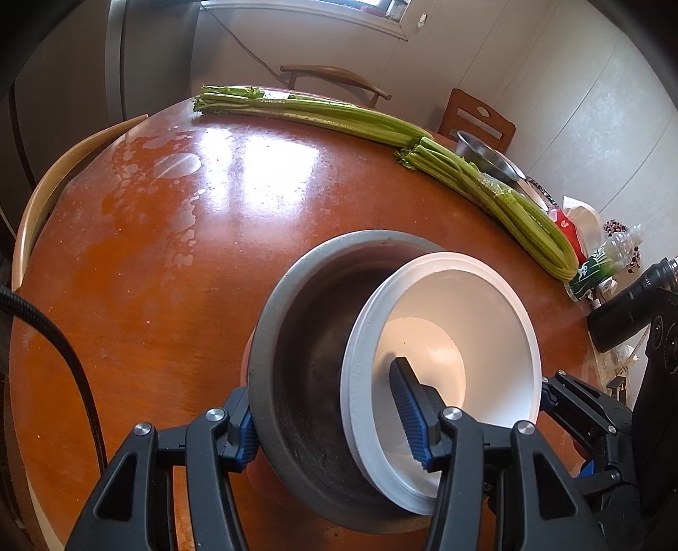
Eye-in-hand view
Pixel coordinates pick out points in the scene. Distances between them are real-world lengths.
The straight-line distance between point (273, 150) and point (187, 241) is 7.1 inches.
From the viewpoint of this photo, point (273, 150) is 11.5 inches away.
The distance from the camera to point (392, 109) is 40.1 inches.
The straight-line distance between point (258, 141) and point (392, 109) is 42.6 inches.
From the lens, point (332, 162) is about 12.3 inches away.
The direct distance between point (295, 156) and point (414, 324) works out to 10.6 inches.
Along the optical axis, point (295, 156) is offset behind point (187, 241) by 4.1 inches.
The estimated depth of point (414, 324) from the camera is 5.3 inches.
